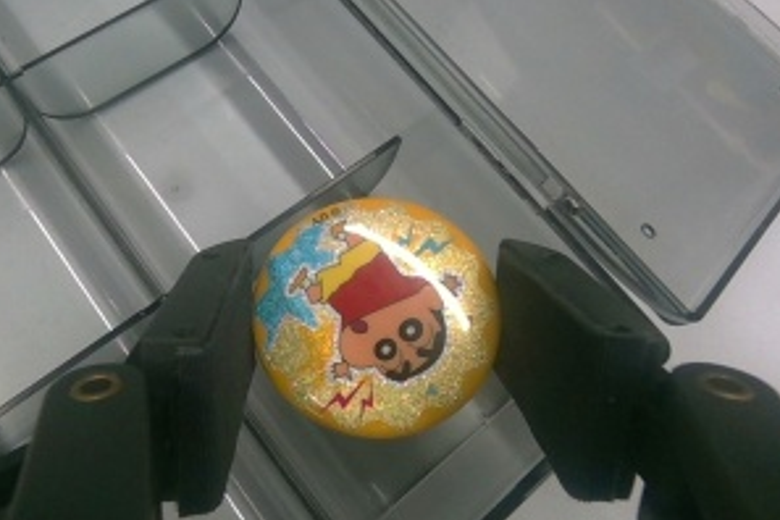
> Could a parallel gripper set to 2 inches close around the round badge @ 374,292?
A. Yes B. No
A. Yes
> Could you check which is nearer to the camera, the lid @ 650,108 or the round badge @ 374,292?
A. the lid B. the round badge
B. the round badge
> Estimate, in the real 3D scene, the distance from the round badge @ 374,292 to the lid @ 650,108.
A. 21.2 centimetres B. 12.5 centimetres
B. 12.5 centimetres
